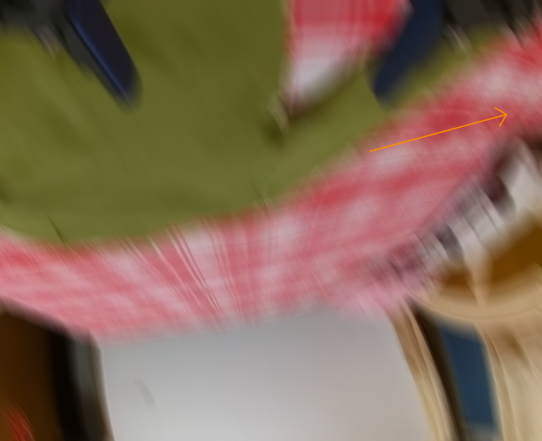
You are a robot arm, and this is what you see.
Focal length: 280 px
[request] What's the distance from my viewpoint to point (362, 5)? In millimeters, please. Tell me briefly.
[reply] 178 millimetres.
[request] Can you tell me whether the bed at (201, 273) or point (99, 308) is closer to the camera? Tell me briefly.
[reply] That would be the bed at (201, 273).
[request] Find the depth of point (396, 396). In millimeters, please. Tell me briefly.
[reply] The camera is 1616 millimetres from point (396, 396).
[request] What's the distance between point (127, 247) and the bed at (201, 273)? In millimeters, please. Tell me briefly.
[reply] Looks like 222 millimetres.
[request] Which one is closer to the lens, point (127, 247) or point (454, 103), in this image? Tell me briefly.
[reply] Should be point (454, 103).
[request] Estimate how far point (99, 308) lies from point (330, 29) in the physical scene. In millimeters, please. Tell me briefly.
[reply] Just about 965 millimetres.
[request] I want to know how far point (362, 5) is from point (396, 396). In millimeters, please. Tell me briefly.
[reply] Approximately 2251 millimetres.
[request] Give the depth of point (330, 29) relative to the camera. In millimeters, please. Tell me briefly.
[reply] It's about 197 millimetres away.
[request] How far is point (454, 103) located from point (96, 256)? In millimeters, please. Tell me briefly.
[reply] It's about 659 millimetres.
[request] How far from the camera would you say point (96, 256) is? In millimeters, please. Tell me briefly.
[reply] Around 454 millimetres.
